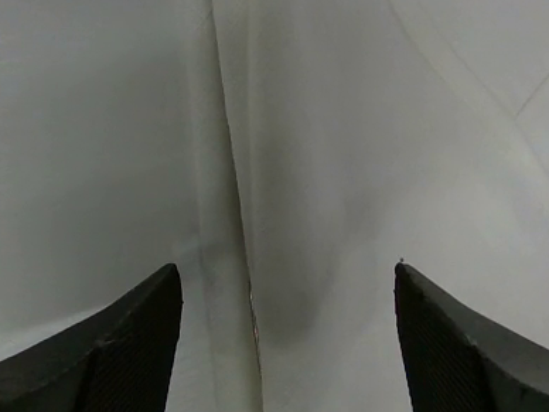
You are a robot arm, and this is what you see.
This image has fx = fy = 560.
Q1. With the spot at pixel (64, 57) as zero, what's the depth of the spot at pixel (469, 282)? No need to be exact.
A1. 8cm

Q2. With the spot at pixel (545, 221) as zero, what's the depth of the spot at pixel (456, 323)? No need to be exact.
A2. -11cm

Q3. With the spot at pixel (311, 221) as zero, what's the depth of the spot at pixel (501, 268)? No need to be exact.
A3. 4cm

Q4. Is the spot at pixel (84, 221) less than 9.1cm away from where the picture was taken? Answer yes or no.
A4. no

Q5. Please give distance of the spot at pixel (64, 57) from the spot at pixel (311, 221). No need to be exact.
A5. 8cm

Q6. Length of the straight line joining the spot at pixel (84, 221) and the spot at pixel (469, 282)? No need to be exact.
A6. 14cm

